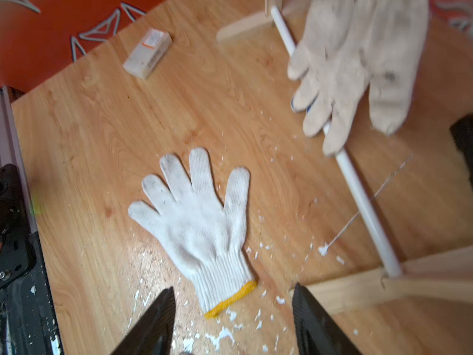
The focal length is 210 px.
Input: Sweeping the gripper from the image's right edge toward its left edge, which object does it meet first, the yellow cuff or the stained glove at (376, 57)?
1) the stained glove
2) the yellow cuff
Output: 1)
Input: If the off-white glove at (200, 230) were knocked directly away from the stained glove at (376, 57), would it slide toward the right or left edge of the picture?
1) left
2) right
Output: 1)
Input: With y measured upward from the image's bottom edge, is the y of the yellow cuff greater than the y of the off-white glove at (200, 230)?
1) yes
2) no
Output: 2)
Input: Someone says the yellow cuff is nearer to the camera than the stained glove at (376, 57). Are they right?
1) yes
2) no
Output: 2)
